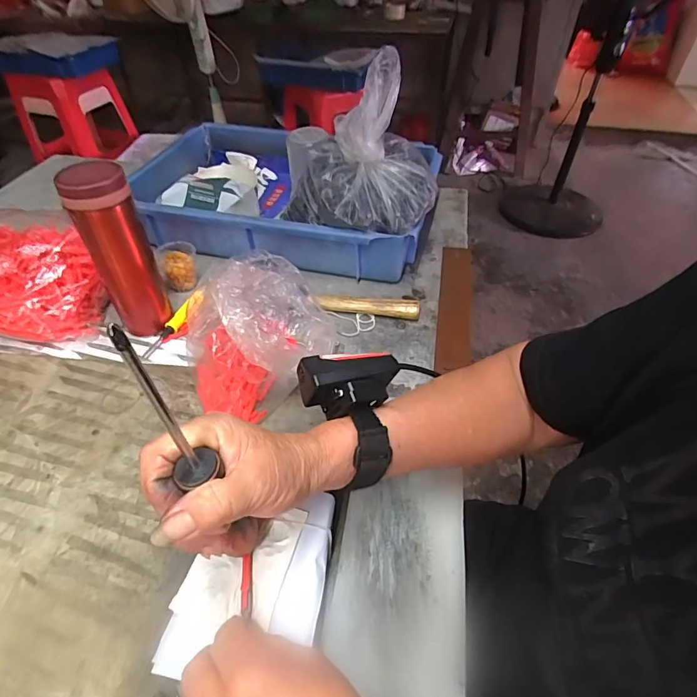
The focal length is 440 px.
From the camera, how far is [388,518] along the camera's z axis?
355 mm

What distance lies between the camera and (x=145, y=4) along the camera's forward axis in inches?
76.34

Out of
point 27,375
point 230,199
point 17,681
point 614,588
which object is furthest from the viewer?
point 230,199

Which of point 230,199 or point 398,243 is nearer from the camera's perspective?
point 398,243

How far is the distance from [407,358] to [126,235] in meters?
0.322

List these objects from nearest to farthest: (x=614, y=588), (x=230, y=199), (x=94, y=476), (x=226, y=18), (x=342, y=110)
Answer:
(x=614, y=588), (x=94, y=476), (x=230, y=199), (x=342, y=110), (x=226, y=18)

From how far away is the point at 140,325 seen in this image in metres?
0.515

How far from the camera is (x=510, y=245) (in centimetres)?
175.8

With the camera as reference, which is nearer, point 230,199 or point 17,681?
point 17,681

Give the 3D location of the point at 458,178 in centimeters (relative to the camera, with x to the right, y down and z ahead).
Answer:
(56.0, -86.5, 222.9)

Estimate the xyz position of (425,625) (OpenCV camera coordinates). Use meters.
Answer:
(0.053, 0.192, 0.304)

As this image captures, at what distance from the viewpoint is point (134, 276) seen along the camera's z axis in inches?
18.84

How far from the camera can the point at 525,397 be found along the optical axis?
1.053 feet

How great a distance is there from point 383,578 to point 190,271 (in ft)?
1.425

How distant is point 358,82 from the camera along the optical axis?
1.640 metres

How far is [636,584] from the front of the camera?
201 mm

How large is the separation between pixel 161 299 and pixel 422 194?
0.335m

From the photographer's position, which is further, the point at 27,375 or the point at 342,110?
the point at 342,110

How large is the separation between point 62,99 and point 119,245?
1.847 metres

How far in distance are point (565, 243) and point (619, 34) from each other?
0.702 meters

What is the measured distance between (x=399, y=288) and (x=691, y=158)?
2.510 metres

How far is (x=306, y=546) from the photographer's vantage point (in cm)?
30.6

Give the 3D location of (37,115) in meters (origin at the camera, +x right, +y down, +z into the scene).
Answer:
(-1.307, -0.980, 1.847)
